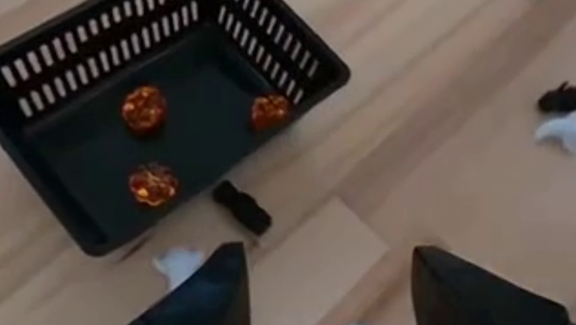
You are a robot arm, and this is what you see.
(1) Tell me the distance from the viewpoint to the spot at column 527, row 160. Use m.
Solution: Approximately 0.362 meters
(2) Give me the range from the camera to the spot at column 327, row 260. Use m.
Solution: Approximately 0.315 meters
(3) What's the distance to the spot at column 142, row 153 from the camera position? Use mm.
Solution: Approximately 322 millimeters
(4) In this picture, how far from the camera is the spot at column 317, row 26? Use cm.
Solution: Approximately 38.0 centimeters
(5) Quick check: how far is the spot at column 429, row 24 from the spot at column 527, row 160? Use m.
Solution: Approximately 0.111 meters
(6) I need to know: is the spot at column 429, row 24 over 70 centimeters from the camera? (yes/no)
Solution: No
